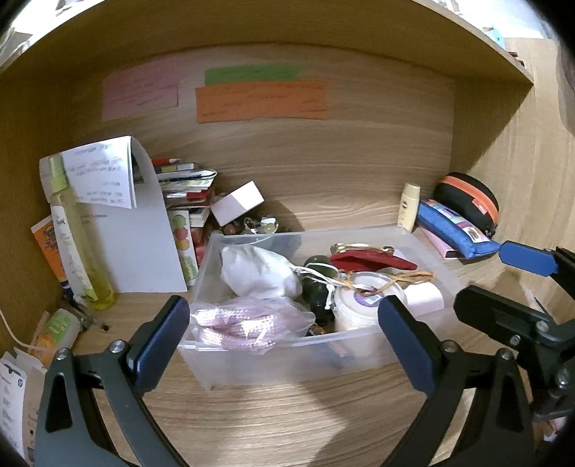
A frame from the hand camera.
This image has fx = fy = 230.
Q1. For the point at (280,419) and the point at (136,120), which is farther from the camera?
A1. That would be the point at (136,120).

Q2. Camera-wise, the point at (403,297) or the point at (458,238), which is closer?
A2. The point at (403,297) sits closer.

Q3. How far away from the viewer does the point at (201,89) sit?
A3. Close to 290 millimeters.

